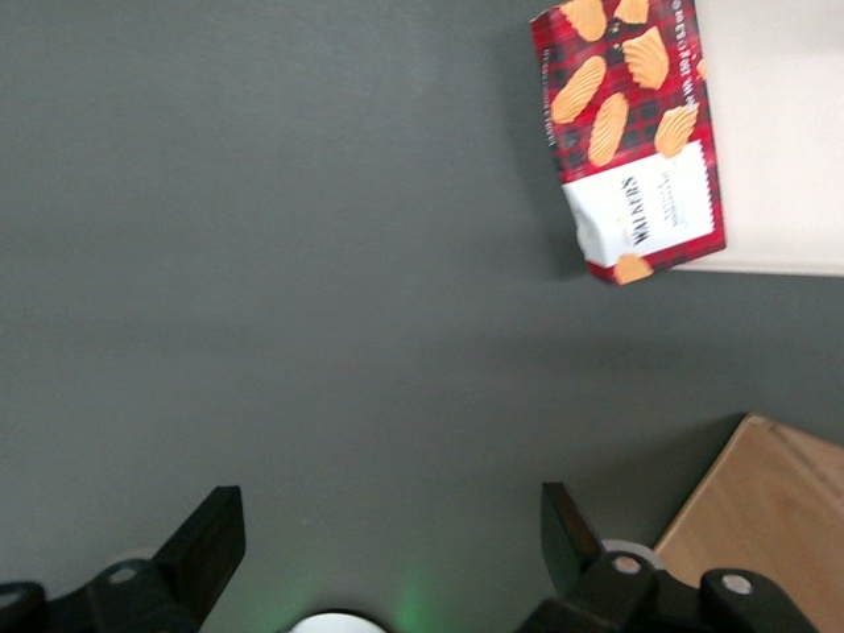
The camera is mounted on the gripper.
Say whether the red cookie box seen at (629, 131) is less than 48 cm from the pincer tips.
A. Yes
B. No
A.
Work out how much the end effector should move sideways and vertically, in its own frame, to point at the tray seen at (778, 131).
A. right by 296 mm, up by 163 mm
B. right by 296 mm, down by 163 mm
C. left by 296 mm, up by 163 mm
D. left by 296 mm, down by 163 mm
A.
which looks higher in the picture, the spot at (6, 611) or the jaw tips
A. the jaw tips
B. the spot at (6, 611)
A.
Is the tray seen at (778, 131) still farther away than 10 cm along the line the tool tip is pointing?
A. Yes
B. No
A.
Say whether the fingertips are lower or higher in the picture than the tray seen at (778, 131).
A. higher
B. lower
B.
